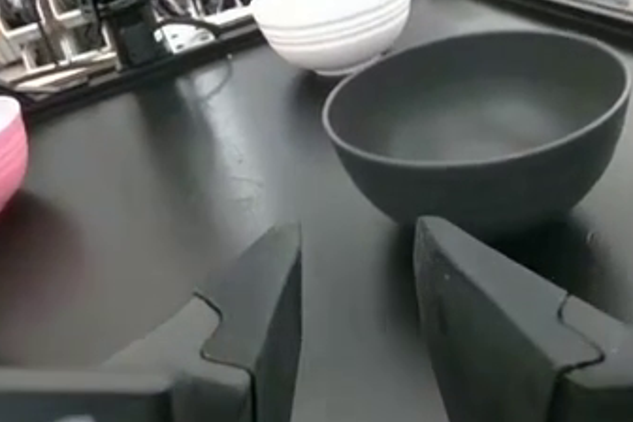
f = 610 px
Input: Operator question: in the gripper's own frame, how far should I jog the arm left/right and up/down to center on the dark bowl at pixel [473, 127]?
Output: right by 9.5 centimetres and down by 6.7 centimetres
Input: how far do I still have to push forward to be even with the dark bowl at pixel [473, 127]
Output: 25.2 centimetres
